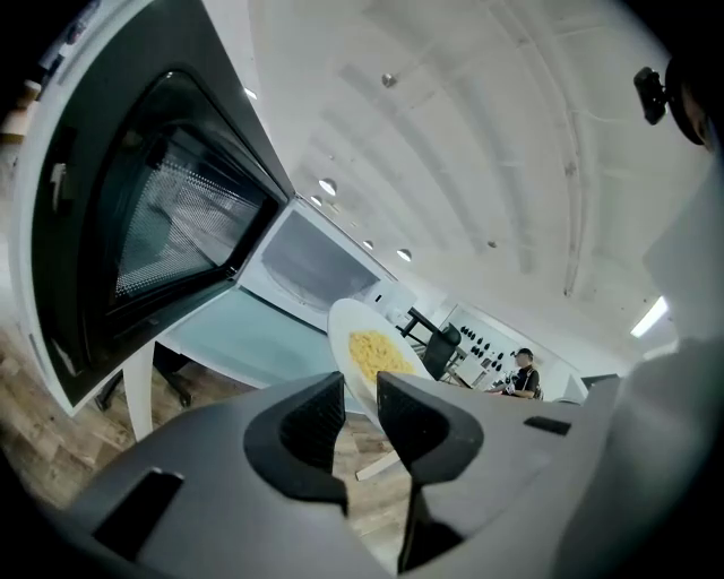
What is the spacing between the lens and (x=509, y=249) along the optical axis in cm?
333.4

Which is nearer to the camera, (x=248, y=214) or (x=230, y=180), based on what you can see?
(x=230, y=180)

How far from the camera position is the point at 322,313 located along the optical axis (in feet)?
1.524

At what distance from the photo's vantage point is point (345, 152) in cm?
374.5

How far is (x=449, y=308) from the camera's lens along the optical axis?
6.179 metres

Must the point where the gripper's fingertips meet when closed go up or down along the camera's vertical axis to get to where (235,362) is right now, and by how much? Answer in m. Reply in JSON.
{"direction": "down", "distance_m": 0.054}

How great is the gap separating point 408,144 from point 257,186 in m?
4.002

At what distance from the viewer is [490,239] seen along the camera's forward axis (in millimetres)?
3568

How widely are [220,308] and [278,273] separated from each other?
212mm

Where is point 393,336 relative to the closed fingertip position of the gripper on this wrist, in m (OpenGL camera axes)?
(0.027, 0.000, -0.074)

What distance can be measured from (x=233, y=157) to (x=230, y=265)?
23.3 cm

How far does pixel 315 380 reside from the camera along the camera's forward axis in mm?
94

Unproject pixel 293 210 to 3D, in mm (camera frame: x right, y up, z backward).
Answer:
(-144, 167, -332)

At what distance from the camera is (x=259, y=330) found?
30.0 cm

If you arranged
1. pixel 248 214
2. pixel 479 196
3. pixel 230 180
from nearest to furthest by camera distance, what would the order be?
1. pixel 230 180
2. pixel 248 214
3. pixel 479 196

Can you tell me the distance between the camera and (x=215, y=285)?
229 millimetres

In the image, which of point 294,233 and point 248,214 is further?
point 294,233

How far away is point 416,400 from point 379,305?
1.359 ft

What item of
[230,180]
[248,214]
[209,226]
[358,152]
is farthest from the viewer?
[358,152]

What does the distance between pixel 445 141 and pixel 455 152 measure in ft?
0.842

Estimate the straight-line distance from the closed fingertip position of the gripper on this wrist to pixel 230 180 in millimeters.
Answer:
209

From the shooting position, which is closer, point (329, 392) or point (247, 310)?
point (329, 392)

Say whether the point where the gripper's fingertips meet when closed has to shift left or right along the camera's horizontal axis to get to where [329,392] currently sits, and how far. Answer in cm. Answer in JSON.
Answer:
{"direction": "left", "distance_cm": 2.7}

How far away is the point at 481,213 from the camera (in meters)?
3.171

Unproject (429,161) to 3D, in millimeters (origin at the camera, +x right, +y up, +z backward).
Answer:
(1408, 2646, -2909)

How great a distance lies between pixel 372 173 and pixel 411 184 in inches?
43.52

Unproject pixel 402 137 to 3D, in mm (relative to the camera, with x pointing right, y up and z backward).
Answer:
(826, 3057, -2723)
